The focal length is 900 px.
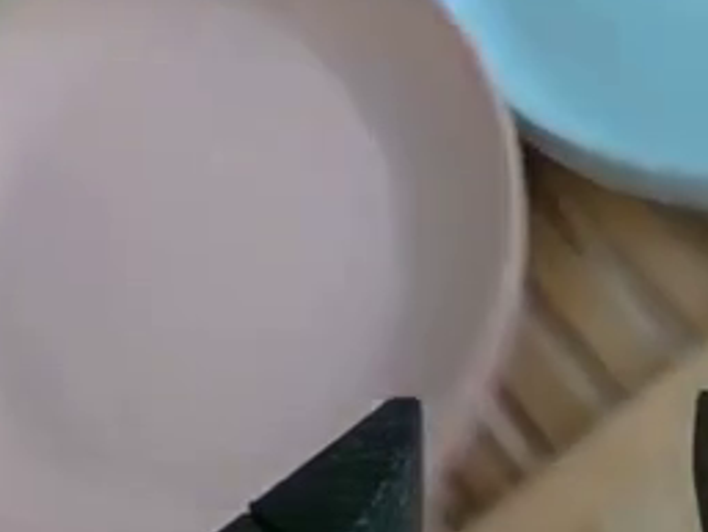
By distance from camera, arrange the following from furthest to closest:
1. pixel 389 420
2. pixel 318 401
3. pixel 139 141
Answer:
pixel 139 141, pixel 318 401, pixel 389 420

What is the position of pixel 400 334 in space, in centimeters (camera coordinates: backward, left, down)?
(-24.8, -1.4, 1.9)

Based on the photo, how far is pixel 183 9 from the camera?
28.2cm

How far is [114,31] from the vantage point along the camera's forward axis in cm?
28.6

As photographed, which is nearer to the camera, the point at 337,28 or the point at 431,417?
the point at 431,417

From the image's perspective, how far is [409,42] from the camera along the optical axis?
9.87 inches

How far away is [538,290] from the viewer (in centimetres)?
27.1

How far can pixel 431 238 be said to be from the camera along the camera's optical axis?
24.8 cm

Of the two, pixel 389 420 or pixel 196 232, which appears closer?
pixel 389 420

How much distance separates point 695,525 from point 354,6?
17.4 centimetres

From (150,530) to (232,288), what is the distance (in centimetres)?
7.3

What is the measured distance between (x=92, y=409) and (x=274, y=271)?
6.5 centimetres

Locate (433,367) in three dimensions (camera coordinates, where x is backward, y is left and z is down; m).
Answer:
(-0.232, -0.021, 0.026)

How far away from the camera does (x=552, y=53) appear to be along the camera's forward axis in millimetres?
281

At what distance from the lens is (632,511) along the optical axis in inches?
9.38

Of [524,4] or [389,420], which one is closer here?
[389,420]

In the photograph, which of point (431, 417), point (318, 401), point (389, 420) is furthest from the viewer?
point (318, 401)

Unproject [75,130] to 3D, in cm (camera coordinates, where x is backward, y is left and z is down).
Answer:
(-29.4, 8.5, -4.2)

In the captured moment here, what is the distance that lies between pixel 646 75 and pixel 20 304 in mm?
201

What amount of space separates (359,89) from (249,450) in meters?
0.11

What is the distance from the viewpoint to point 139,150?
0.29 metres

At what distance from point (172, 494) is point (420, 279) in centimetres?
9.0

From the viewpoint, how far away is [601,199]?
273mm
